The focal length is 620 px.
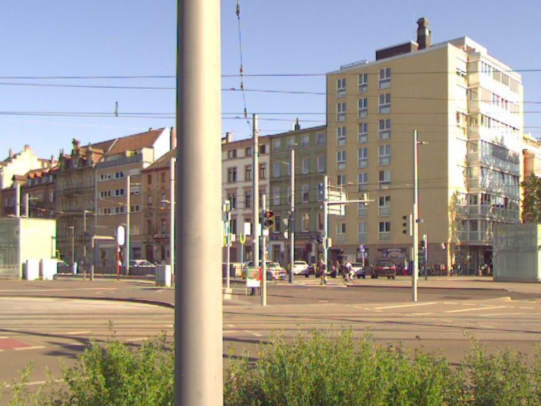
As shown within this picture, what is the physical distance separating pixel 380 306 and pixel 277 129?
200 feet

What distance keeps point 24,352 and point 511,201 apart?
2786 inches

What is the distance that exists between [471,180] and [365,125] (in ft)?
42.6

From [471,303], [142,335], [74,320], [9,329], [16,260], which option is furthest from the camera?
[16,260]

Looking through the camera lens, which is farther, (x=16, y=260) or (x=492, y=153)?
(x=492, y=153)

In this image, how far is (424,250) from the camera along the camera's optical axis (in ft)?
210

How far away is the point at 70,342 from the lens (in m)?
10.8

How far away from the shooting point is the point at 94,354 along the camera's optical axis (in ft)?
31.0

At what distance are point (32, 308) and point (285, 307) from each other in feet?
24.0

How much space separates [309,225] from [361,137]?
11987mm

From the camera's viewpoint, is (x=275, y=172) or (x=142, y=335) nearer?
(x=142, y=335)

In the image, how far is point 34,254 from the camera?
4371cm

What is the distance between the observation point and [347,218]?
7078 cm

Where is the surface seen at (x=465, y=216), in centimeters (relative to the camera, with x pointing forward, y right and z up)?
(6595, 2097, -146)

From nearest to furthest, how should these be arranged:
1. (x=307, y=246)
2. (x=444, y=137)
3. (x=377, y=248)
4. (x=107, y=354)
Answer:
(x=107, y=354), (x=444, y=137), (x=377, y=248), (x=307, y=246)

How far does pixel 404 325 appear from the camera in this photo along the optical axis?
13507 millimetres

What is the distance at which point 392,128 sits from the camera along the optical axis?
6749cm

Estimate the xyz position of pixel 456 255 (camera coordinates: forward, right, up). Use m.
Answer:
(64.61, 19.61, -5.31)

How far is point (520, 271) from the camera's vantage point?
45851 mm

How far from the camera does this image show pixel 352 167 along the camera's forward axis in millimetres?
70733

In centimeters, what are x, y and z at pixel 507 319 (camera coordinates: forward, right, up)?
(1465, 575, -269)

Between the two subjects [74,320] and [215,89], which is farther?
[74,320]

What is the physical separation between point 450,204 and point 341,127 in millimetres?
15705
